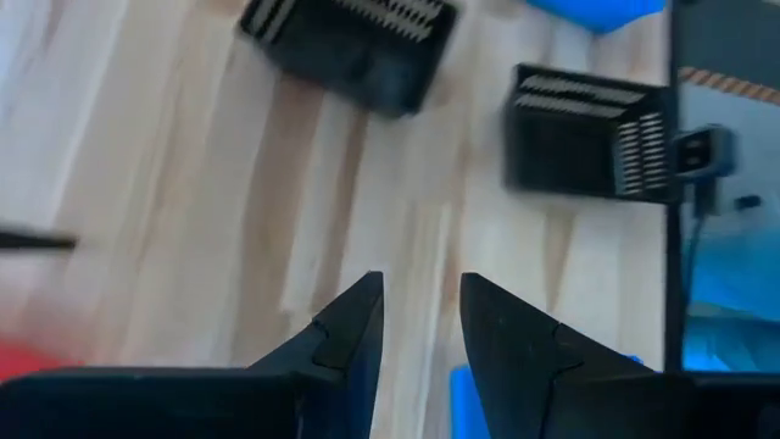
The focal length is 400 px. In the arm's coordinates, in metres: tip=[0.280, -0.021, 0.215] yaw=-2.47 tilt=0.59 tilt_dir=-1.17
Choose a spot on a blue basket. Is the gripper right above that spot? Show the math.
Blue basket: at (594, 18)
Going straight down, the gripper lands at: (356, 304)
Error right in the picture ≈ 0.241 m
Error up in the picture ≈ 0.295 m
Picture right, in the arm's axes = (cos(yaw), sin(yaw)) = (cos(-2.47), sin(-2.47)) = (-0.783, -0.622)
Picture up, in the arm's axes = (-sin(yaw), cos(yaw)) = (0.622, -0.783)
Move = error right × picture right + error up × picture up = 0.241 × (-0.783, -0.622) + 0.295 × (0.622, -0.783) = (-0.005, -0.381) m
Target = tip + move = (0.280, -0.021) + (-0.005, -0.381) = (0.275, -0.402) m
Distance to move = √((-0.005)² + (-0.381)²) = 0.381 m
Lined up (within 0.02 m)? 0.381 ≥ 0.02, so no
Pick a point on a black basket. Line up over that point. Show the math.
Black basket: at (586, 129)
Going straight down, the gripper lands at: (356, 304)
Error right in the picture ≈ 0.233 m
Error up in the picture ≈ 0.178 m
Picture right, in the arm's axes = (cos(yaw), sin(yaw)) = (cos(-2.47), sin(-2.47)) = (-0.783, -0.622)
Picture up, in the arm's axes = (-sin(yaw), cos(yaw)) = (0.622, -0.783)
Move = error right × picture right + error up × picture up = 0.233 × (-0.783, -0.622) + 0.178 × (0.622, -0.783) = (-0.072, -0.284) m
Target = tip + move = (0.280, -0.021) + (-0.072, -0.284) = (0.208, -0.305) m
Distance to move = √((-0.072)² + (-0.284)²) = 0.293 m
Lined up before the move (within 0.02 m)? 0.293 ≥ 0.02, so no
